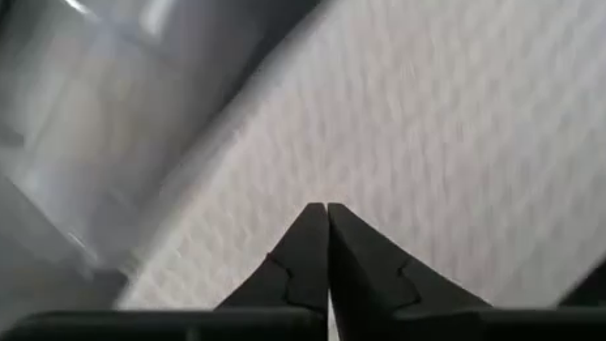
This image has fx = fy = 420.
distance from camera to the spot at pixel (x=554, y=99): 12.2 cm
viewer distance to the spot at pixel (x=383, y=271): 7.1 cm
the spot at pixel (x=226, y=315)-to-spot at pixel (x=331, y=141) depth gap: 11.3 cm
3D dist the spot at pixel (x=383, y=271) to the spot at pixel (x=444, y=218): 6.9 cm
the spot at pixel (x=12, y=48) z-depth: 23.0 cm
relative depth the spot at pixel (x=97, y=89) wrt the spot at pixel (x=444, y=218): 6.9 cm
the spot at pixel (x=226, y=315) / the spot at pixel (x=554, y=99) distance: 12.1 cm
